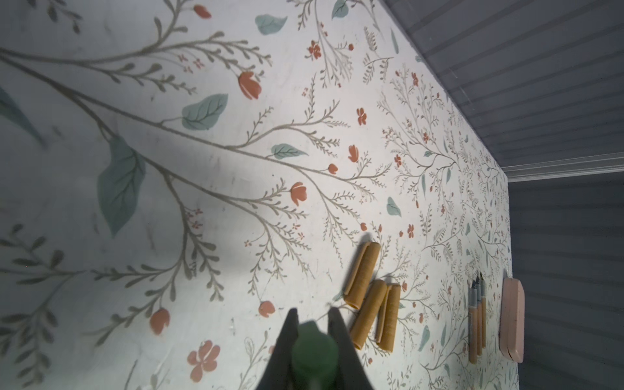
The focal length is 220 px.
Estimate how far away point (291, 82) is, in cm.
16.2
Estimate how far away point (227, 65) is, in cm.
13.1
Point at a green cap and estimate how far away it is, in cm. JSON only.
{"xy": [315, 348], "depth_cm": 7.0}
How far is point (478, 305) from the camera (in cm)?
38.2
